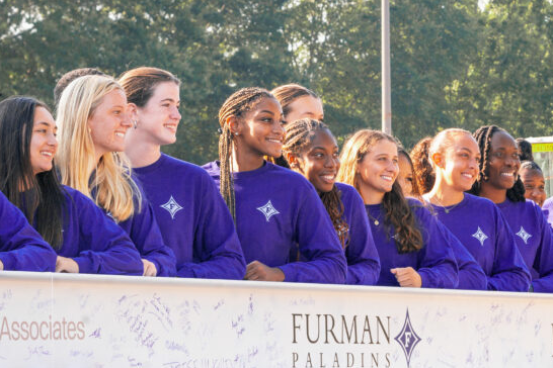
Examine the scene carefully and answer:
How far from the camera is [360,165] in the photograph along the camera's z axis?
12177 millimetres

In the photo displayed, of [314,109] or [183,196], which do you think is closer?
[183,196]

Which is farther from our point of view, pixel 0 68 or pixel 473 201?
pixel 0 68

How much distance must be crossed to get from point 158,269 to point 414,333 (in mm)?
1064

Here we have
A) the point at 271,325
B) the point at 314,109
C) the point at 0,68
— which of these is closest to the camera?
the point at 271,325

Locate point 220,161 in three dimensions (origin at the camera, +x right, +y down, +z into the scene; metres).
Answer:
(-0.25, -0.10, 11.23)

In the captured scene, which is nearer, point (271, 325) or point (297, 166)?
point (271, 325)

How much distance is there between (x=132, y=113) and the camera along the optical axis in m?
9.78

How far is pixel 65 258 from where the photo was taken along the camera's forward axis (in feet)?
28.9

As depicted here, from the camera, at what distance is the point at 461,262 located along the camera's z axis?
1206cm

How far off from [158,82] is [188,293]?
88.5 inches

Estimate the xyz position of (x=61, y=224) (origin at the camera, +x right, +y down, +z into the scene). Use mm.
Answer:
(-779, 149, 9281)

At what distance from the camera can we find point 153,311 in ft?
26.8

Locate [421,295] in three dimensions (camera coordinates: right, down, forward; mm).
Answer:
(559, 430, 9873)

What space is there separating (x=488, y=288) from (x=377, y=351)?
3.10 meters

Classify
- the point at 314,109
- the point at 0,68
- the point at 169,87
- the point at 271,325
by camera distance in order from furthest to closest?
the point at 0,68 → the point at 314,109 → the point at 169,87 → the point at 271,325

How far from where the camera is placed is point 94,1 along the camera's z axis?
77.8 metres

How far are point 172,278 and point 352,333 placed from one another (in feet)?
4.52

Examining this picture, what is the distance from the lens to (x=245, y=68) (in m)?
80.0

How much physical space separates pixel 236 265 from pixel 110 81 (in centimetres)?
86

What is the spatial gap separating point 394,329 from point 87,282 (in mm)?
2177

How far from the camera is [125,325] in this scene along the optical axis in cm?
799

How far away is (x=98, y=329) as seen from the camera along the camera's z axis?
785 cm
